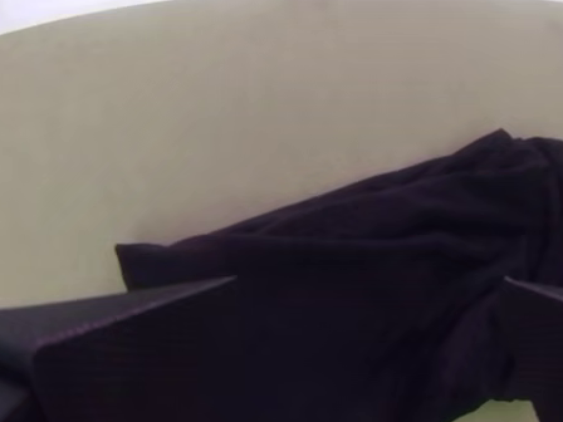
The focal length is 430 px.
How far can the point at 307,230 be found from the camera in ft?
0.894

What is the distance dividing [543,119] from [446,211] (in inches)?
7.22

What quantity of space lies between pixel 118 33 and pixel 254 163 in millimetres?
140

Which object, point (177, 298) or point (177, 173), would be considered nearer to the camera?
point (177, 298)

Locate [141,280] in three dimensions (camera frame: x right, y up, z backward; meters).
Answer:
(-0.084, -0.042, -0.248)

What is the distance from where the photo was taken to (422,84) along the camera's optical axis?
333 mm

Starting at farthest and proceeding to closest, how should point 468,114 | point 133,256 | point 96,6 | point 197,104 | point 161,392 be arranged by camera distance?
1. point 96,6
2. point 468,114
3. point 197,104
4. point 133,256
5. point 161,392

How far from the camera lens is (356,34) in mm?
327

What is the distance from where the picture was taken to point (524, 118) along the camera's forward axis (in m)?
0.356

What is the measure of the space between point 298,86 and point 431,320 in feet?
0.635

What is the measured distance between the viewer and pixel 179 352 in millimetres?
84

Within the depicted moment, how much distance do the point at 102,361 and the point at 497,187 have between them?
0.962 ft

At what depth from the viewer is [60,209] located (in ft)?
0.830

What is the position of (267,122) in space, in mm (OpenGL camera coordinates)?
(-11, 61, -296)

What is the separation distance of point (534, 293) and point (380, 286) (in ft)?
0.653

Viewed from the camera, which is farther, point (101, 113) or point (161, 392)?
point (101, 113)

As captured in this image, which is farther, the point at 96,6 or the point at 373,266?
the point at 96,6

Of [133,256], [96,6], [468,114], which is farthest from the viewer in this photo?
[96,6]

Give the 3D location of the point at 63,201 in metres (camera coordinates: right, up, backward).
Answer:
(-0.141, 0.004, -0.254)

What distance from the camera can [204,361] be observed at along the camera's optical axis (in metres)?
0.095

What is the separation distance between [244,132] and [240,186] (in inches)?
1.47

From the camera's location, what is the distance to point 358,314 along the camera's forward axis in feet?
0.892

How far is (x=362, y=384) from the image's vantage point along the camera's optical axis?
265 mm
